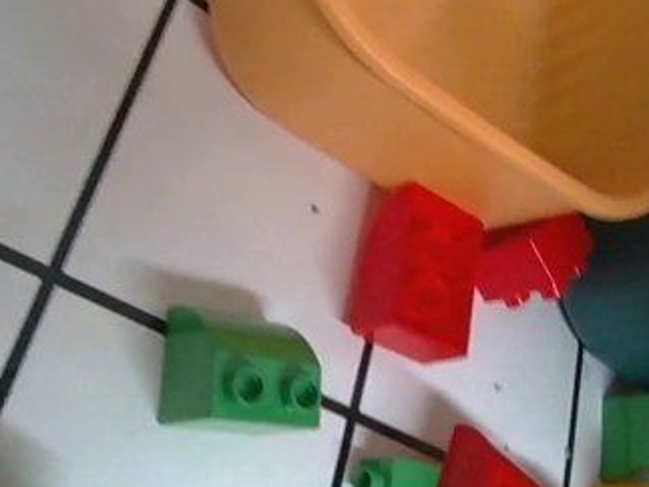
[request] i need the depth for the point at (x=392, y=97)
(a) 8.2 inches
(b) 5.1 inches
[reply] (a)
[request] So is the point at (x=623, y=419) further from the camera than 20 inches, would you say?
(a) Yes
(b) No
[reply] (b)
[request] Which lies at the greater depth: the point at (x=372, y=375) or the point at (x=633, y=399)?
(a) the point at (x=372, y=375)
(b) the point at (x=633, y=399)
[reply] (b)
[request] Report the depth value at the point at (x=384, y=105).
(a) 20.9 inches
(b) 8.4 inches
(c) 5.3 inches
(d) 13.2 inches
[reply] (b)
